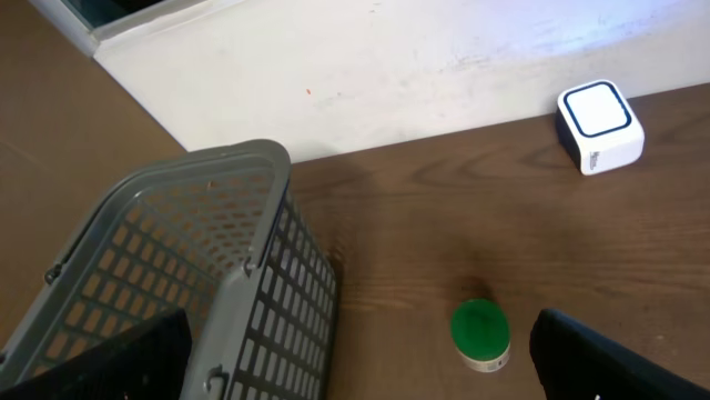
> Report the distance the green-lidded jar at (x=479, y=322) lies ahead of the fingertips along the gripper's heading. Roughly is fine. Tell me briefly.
About 24 cm along the axis.
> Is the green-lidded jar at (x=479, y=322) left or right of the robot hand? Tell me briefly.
Right, judging by the image.
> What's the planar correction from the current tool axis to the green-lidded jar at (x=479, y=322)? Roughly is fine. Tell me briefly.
It's 14 cm right and 24 cm down.
